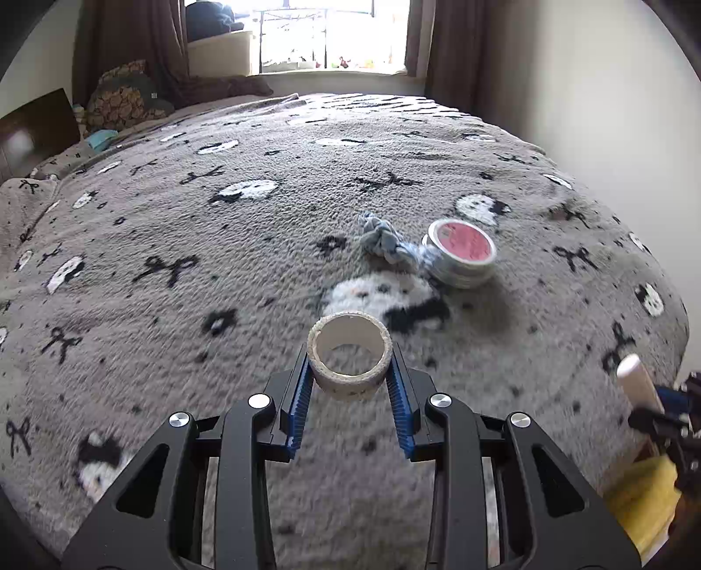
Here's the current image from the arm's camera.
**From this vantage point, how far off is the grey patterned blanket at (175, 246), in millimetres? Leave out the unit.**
249

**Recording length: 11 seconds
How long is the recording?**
The recording is 11 seconds long.

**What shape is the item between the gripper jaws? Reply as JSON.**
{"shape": "ring"}

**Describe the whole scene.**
A black gripper with blue pads holds a pale ring above a bed covered by a grey blanket with bows and animal faces. A knotted blue-grey cloth and a round item with a pink top lie farther back. Behind the bed are dark curtains and a bright window.

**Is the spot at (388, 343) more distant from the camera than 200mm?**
No

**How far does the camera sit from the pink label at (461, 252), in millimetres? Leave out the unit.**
206

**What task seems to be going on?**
Picking up or moving small objects on a bed

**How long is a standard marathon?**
About 42.2 kilometres

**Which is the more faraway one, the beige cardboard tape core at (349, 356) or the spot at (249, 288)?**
spot at (249, 288)

